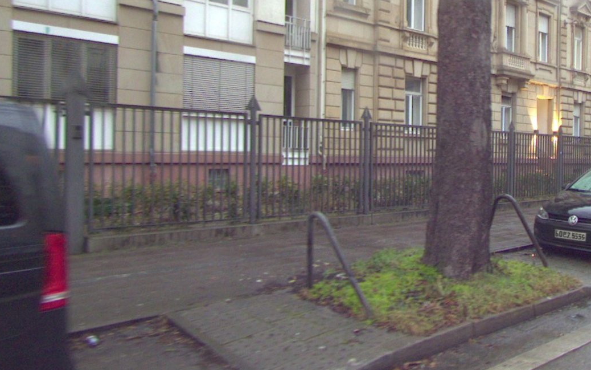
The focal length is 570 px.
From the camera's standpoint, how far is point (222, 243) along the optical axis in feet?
28.3

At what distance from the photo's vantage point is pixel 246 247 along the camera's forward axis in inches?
333

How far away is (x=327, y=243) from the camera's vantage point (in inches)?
340

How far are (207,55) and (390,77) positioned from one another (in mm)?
6670

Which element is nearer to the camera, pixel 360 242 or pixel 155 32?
pixel 360 242

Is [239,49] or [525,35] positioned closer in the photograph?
[239,49]

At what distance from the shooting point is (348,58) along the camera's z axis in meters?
18.1

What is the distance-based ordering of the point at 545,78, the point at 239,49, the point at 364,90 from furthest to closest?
the point at 545,78
the point at 364,90
the point at 239,49

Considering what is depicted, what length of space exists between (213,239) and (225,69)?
7824mm

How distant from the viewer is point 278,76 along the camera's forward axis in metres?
16.6

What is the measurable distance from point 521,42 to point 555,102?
158 inches

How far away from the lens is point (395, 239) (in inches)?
354

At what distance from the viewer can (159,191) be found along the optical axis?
8808mm

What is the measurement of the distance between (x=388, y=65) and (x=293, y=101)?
364 cm

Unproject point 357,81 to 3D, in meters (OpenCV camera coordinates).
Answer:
(2.08, -3.29, 18.58)

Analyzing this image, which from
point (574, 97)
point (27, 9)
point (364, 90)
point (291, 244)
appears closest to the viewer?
point (291, 244)

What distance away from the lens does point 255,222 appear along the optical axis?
986cm

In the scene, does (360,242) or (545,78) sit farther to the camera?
(545,78)

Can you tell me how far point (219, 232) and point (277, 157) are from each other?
7.76 metres

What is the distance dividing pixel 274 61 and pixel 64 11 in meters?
5.57

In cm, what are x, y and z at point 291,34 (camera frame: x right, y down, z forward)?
(-9, -437, 1707)

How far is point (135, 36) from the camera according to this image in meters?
14.2

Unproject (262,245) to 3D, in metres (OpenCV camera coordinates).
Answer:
(-0.45, 0.85, 8.56)
